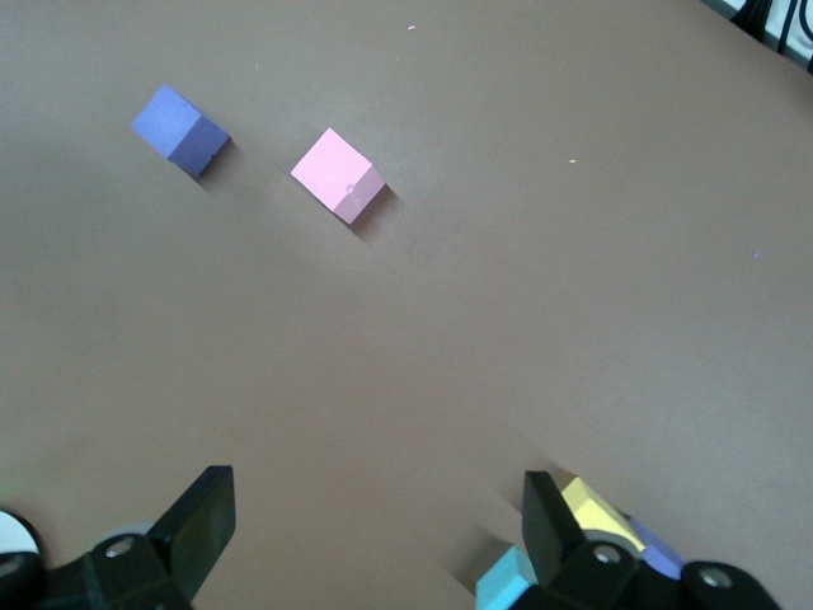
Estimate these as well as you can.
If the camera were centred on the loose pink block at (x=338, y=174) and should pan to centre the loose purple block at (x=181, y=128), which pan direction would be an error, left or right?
right
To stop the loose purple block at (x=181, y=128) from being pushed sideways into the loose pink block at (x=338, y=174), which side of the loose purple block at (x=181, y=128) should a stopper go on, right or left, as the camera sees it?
right
